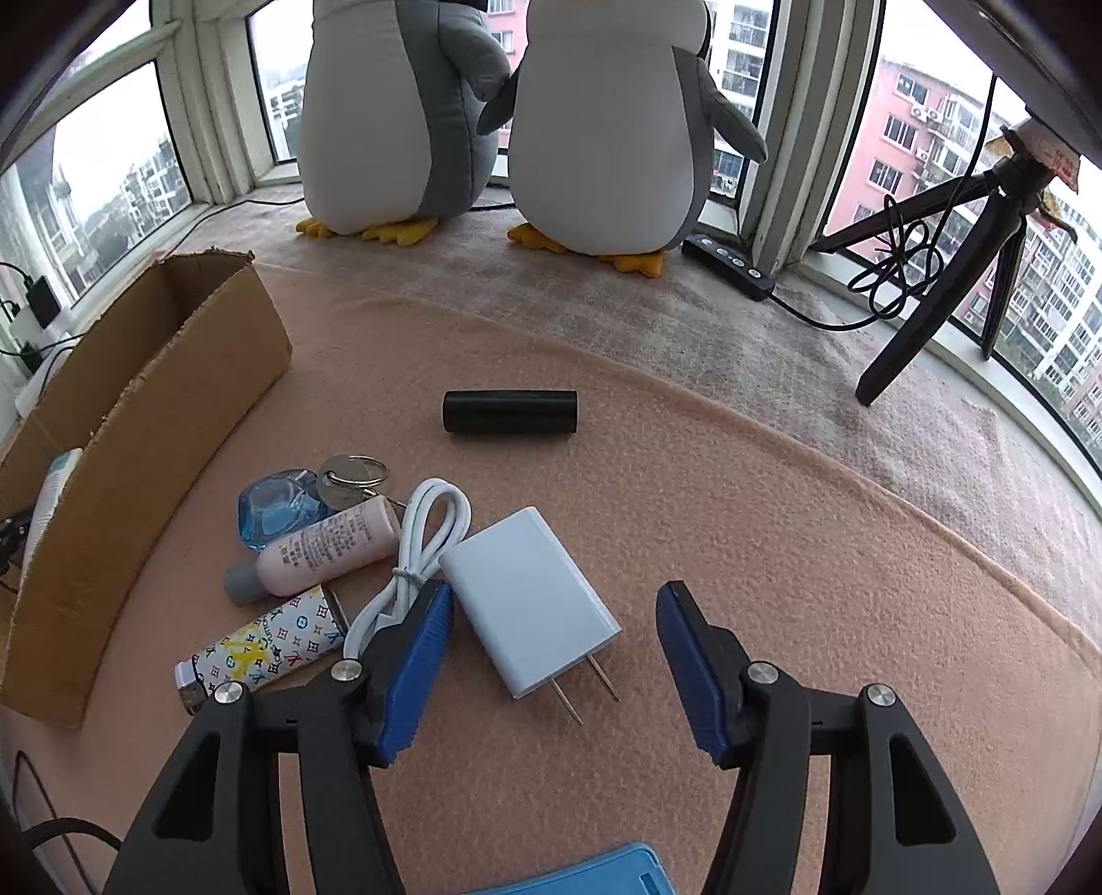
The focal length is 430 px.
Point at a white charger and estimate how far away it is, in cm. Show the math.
Location: (537, 617)
Endpoints: (487, 652), (593, 588)
Size in the image = sqrt((593 - 487)^2 + (652 - 588)^2) = 124 px
Physical size ≈ 3.4 cm
Depth = focal length * physical size / size in the image = 430 * 3.4 / 124 = 11.8 cm
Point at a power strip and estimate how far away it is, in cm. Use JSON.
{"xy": [721, 259], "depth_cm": 23.8}
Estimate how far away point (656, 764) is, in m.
0.106
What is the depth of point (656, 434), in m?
0.170
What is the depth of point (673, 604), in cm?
10.0
